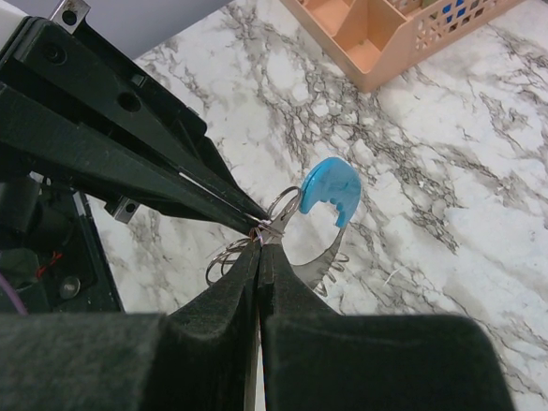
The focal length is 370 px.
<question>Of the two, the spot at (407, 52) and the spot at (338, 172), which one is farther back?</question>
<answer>The spot at (407, 52).</answer>
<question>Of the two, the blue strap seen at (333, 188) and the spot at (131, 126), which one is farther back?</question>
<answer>The blue strap seen at (333, 188).</answer>
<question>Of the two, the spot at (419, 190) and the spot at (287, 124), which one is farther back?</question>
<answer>The spot at (287, 124).</answer>
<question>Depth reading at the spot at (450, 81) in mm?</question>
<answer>~488 millimetres.</answer>
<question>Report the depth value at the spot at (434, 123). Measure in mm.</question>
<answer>~471 millimetres.</answer>
